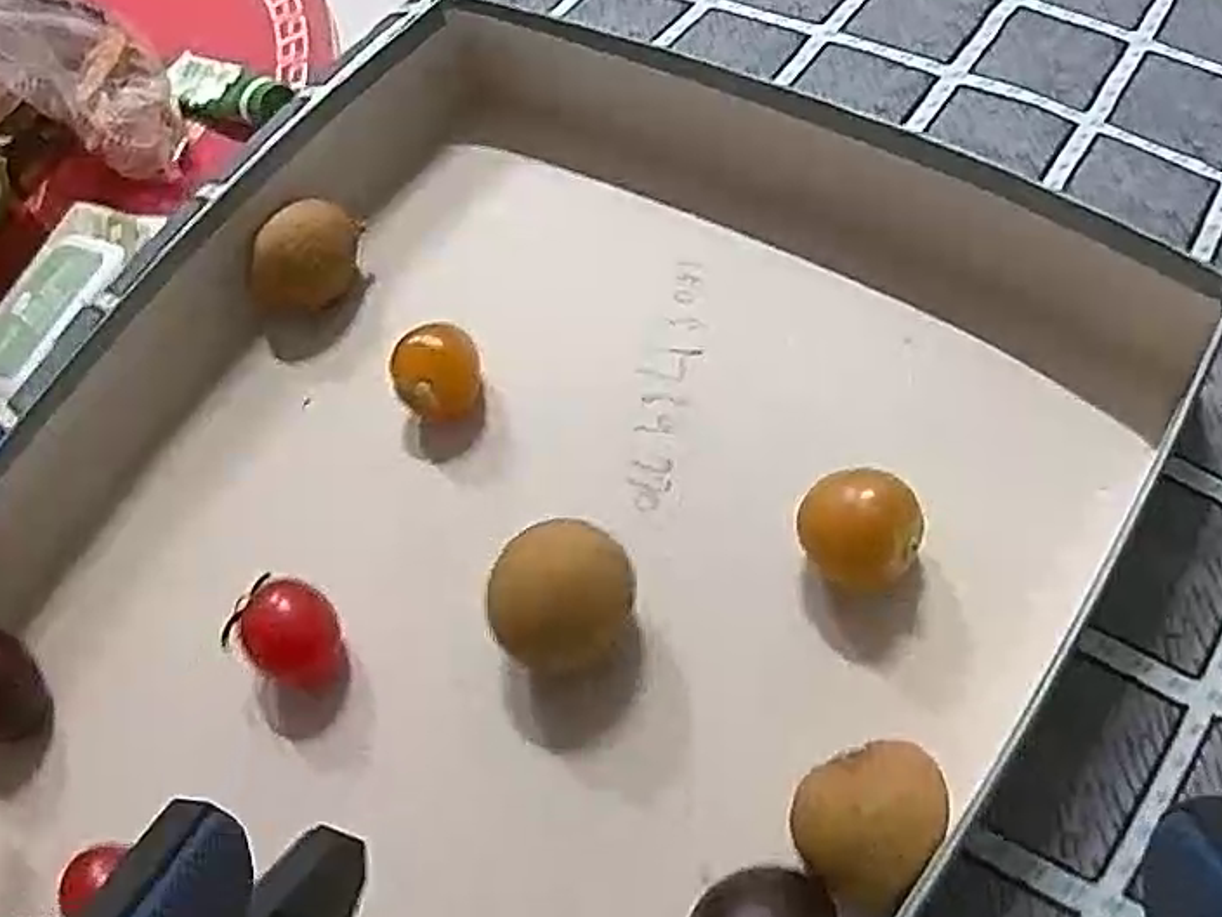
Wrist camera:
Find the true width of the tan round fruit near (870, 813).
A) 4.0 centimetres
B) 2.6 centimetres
B)
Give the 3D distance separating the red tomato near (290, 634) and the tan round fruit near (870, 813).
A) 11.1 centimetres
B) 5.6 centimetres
A)
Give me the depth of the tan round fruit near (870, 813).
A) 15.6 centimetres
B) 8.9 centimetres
A)
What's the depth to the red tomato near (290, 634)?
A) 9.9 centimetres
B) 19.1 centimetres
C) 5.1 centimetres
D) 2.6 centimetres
B)
